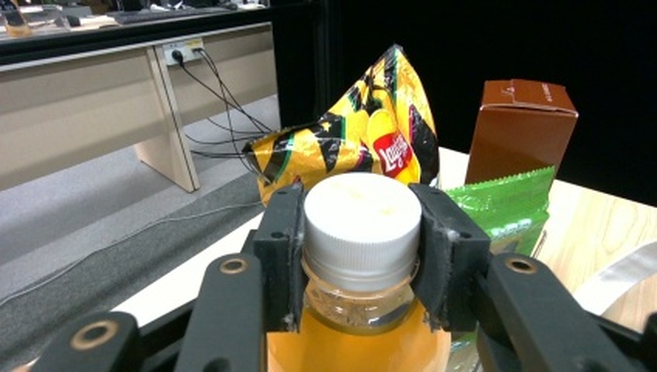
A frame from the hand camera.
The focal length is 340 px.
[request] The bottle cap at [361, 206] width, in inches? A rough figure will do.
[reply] 1 inch
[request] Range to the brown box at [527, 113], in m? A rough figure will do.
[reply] 0.19 metres
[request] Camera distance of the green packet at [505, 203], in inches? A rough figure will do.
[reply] 7 inches
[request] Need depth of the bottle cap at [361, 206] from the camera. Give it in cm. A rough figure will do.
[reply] 9 centimetres
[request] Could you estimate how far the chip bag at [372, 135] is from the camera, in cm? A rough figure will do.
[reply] 20 centimetres
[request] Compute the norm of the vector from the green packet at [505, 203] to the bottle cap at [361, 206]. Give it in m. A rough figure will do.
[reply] 0.14 metres
